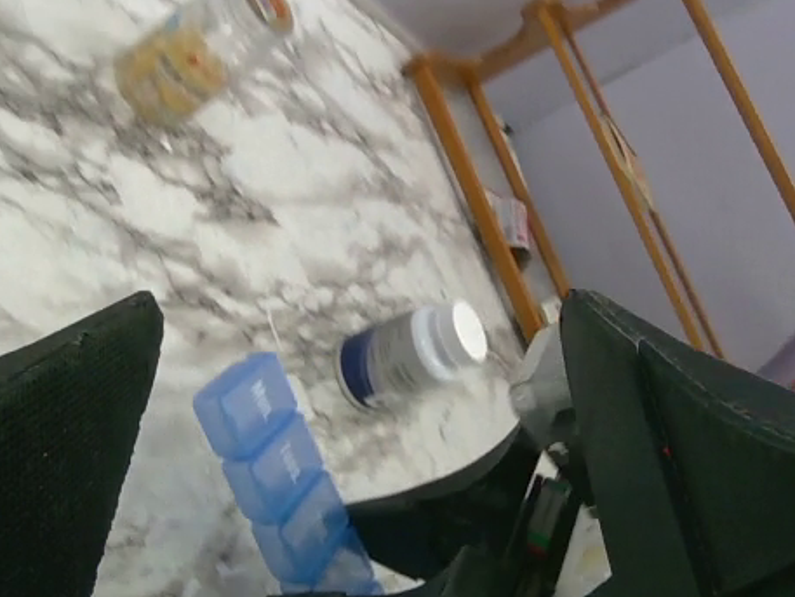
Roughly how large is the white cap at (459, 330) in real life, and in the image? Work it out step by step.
Actual size ≈ 3.7 cm
Endpoints: (451, 302), (469, 364)
Size in the image = √((469 - 451)² + (364 - 302)²) = 65 px
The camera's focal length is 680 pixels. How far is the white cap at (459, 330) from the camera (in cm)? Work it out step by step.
Depth = focal length × actual size / size in the image = 680 × 3.7 / 65 = 38.7 cm
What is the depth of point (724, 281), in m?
0.828
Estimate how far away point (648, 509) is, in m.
0.102
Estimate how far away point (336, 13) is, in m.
0.669
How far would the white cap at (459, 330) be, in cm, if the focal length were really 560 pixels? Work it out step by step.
Depth = focal length × actual size / size in the image = 560 × 3.7 / 65 = 31.9 cm
